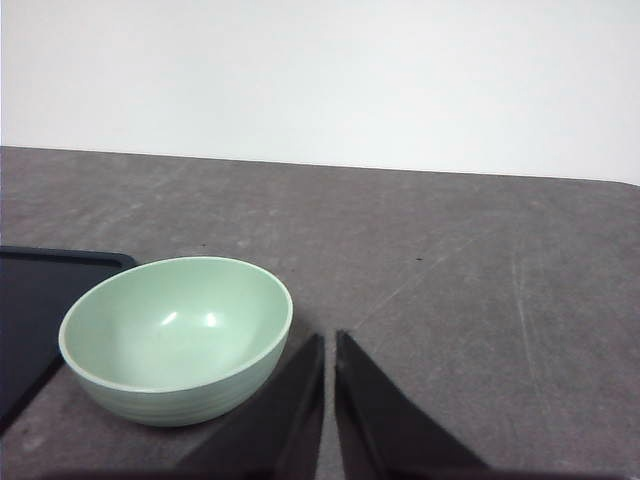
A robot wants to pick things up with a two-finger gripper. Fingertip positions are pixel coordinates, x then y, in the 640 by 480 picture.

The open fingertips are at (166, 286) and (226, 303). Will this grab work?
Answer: No

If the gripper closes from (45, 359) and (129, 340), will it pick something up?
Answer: Yes

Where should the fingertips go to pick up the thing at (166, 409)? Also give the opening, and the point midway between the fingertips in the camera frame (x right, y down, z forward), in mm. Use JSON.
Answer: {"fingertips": [[231, 367], [256, 444]], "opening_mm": 60, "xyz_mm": [-49, 94, 261]}

